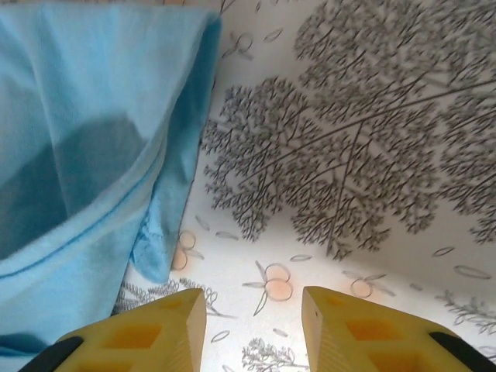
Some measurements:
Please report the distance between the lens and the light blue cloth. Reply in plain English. From the viewpoint of this photo, the light blue cloth is 13.2 cm away.
